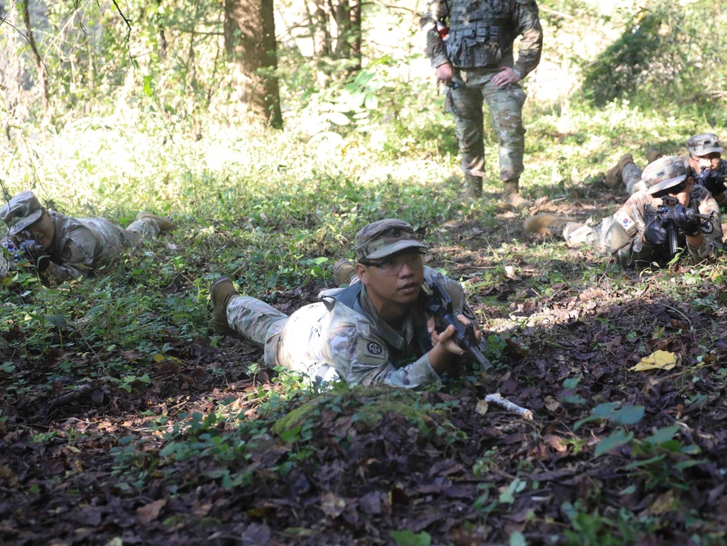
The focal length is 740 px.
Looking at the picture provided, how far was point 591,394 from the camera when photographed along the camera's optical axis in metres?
3.66

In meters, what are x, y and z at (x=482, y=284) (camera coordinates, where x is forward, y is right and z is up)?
(5.80, 0.93, -0.09)

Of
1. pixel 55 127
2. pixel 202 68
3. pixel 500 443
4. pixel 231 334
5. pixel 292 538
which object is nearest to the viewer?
pixel 292 538

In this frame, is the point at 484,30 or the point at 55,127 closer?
the point at 484,30

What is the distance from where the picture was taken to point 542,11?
14.5m

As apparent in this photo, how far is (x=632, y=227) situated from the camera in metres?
6.01

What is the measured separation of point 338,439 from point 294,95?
34.1ft

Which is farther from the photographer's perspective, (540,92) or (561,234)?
(540,92)

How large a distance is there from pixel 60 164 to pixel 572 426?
835cm

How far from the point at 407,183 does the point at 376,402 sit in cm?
626

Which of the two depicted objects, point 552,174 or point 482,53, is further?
point 552,174

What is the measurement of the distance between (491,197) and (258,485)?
6381 millimetres

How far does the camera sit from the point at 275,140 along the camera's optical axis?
11267 mm

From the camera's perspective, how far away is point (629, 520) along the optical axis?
2.50 meters

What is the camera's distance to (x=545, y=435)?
325 cm

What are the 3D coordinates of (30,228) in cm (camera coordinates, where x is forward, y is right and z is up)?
(660, -294, 39)

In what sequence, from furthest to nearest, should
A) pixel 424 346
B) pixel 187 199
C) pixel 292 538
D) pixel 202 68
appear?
pixel 202 68, pixel 187 199, pixel 424 346, pixel 292 538

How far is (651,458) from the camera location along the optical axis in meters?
2.68

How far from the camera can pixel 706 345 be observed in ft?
13.1

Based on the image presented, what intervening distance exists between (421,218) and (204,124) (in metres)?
5.25

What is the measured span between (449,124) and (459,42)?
11.7ft

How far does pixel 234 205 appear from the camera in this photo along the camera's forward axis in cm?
842

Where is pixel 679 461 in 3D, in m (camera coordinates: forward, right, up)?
(2.68, 1.16, -0.69)
